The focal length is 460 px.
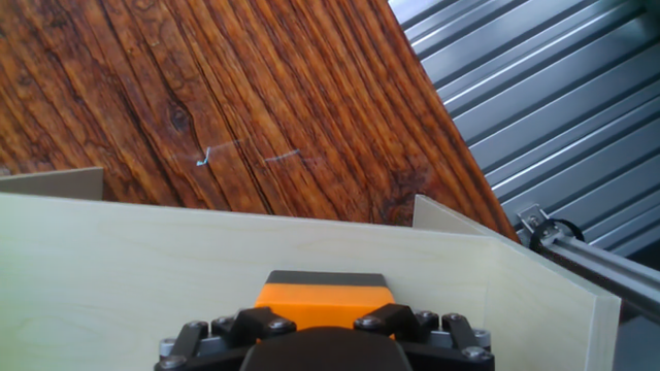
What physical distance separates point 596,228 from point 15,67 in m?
0.72

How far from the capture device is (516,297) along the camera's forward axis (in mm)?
272

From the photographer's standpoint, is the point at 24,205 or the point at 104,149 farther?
the point at 104,149

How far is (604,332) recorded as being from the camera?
201mm

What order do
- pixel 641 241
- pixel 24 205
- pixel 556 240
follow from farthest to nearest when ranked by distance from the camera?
pixel 641 241 → pixel 556 240 → pixel 24 205

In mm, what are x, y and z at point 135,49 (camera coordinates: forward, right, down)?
(546, -230, -153)

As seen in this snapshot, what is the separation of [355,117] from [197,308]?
12.44 inches

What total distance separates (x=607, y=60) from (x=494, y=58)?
136 mm

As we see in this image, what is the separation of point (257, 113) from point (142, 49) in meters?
0.15

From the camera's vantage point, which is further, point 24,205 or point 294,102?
point 294,102

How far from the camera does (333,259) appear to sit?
0.31 meters

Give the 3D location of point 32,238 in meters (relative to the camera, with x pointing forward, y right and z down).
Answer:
(0.308, -0.198, 0.038)

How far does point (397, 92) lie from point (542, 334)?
1.203 ft

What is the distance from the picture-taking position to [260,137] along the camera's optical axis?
21.93 inches

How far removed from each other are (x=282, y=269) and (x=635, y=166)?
48.5cm

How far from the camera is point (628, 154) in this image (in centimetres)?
56.9

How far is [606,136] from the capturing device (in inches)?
22.30

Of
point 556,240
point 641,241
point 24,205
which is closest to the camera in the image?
point 24,205

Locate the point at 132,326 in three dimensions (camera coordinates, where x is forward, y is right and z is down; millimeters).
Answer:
(312, -134, 97)

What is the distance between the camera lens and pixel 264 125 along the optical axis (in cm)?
55.6

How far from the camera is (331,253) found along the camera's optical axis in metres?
0.31

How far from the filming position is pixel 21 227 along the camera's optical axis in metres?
0.31

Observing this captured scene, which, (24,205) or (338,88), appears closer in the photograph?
(24,205)
